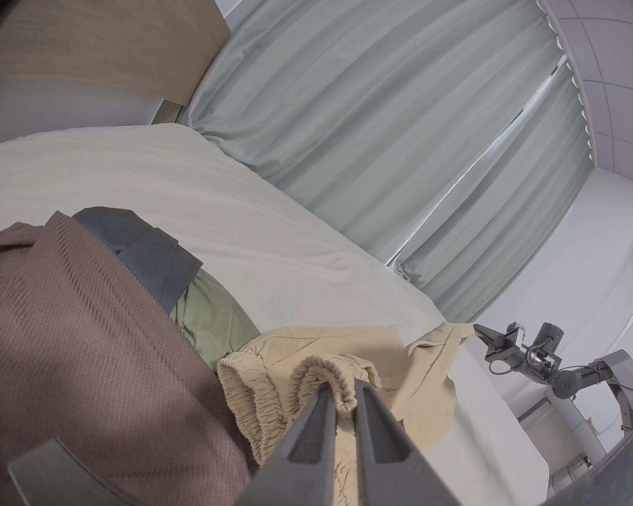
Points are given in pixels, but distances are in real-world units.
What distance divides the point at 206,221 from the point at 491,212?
1705 mm

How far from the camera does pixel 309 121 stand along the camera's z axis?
2.959ft

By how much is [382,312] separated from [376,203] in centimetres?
76.0

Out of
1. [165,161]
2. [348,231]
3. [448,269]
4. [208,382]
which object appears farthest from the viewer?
[448,269]

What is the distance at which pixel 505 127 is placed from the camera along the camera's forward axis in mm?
947

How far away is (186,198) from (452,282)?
1.876m

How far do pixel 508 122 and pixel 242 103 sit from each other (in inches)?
63.29

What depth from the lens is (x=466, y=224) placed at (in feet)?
4.072

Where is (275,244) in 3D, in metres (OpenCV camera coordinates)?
(-0.095, -0.019, 0.480)

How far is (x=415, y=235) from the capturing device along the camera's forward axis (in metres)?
1.293

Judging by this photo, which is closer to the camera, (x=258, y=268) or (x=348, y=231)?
(x=258, y=268)

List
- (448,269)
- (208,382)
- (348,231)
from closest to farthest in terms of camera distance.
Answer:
(208,382), (348,231), (448,269)

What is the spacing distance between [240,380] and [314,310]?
24.1 cm

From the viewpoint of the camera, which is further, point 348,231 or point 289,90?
point 348,231

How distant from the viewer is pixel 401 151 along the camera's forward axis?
1.022 m

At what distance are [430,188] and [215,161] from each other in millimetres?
1121

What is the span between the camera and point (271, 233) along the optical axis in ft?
1.712

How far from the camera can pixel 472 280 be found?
149.0 centimetres

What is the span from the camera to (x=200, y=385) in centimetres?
12.1

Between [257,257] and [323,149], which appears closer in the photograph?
[257,257]

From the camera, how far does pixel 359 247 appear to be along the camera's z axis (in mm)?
1236

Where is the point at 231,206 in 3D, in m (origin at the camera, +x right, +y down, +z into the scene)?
(-0.202, -0.112, 0.487)

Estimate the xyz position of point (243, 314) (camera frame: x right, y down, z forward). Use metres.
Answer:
(-0.080, 0.065, 0.215)
